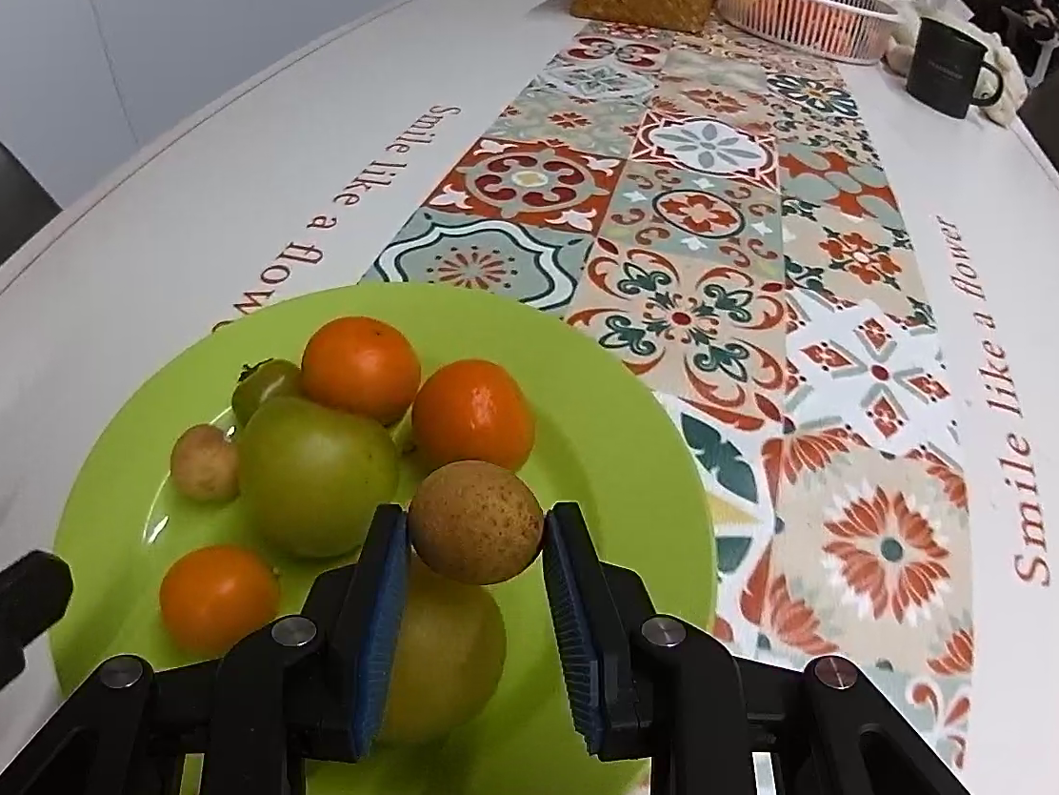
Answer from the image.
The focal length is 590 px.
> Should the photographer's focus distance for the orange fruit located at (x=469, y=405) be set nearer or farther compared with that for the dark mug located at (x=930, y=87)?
nearer
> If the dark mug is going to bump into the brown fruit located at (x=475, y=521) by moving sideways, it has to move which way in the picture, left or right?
left
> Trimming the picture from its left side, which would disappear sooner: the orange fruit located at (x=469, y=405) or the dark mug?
the orange fruit
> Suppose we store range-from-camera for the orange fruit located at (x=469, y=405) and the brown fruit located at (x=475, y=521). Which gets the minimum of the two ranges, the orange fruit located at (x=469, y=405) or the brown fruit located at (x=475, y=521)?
the brown fruit
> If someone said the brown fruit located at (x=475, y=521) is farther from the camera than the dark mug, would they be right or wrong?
wrong
